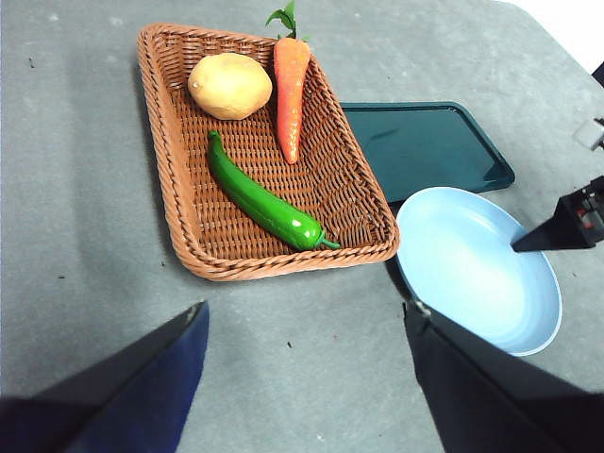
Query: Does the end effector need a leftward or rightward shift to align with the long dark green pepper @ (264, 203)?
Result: left
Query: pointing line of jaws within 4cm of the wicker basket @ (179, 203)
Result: Nope
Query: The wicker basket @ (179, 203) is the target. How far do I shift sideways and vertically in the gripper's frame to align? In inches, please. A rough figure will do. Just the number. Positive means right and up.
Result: -4, -1
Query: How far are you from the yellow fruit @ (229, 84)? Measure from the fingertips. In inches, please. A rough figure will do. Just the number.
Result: 13
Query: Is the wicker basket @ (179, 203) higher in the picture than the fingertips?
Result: Yep
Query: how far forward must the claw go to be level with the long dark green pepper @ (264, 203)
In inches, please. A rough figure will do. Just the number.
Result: 9
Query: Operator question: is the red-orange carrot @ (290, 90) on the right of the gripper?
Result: Nope
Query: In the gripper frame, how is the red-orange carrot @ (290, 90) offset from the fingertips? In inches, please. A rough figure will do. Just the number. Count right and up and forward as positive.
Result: -1, 2, 14
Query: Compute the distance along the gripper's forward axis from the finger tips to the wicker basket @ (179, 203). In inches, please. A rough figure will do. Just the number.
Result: 8
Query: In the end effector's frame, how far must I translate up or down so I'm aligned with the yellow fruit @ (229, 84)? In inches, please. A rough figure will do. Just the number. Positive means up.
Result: 2
